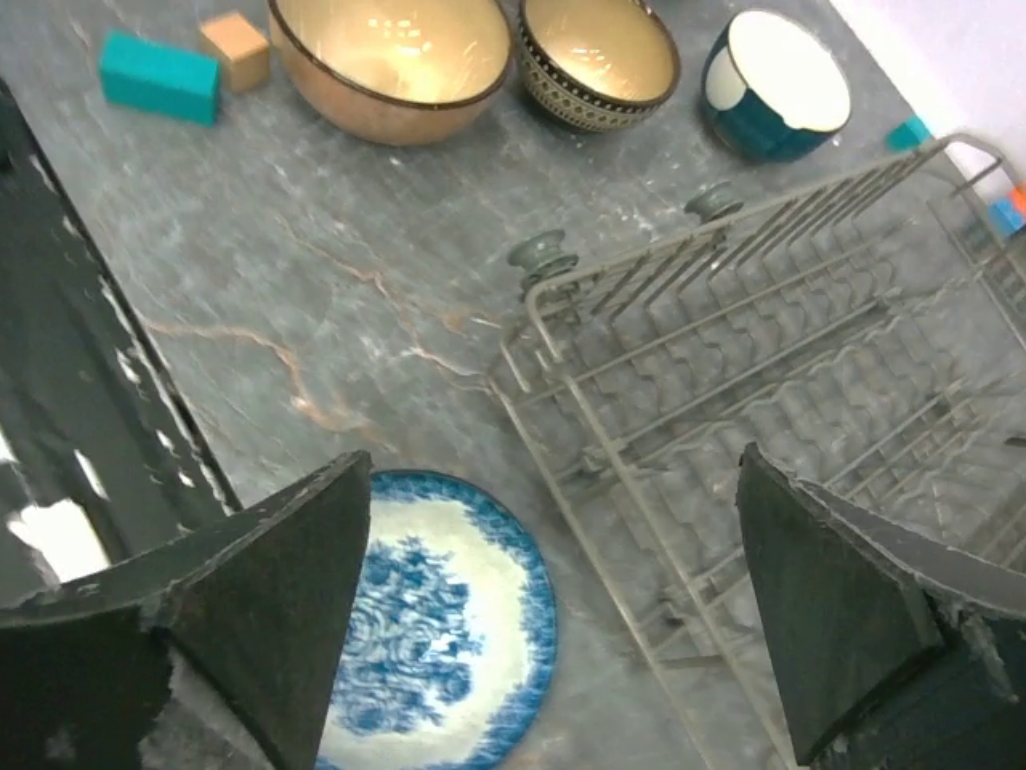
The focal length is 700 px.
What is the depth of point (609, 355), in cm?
41.2
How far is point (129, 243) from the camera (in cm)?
32.7
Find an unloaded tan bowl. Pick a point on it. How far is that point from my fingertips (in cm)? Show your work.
Where the fingertips would meet: pixel (553, 465), depth ≈ 15.0 cm
Unloaded tan bowl: pixel (396, 63), depth ≈ 41.0 cm
Forward = object depth − fingertip depth = 41.0 − 15.0 = 26.0 cm
Right of the fingertips ≈ -9.6 cm
Down from the fingertips ≈ -20.9 cm
Total distance = √(forward² + right² + down²) = √(26.0² + (-9.6)² + (-20.9)²) = 34.7 cm
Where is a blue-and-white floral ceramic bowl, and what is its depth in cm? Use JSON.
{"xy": [775, 81], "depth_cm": 48.7}
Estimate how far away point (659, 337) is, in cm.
43.2
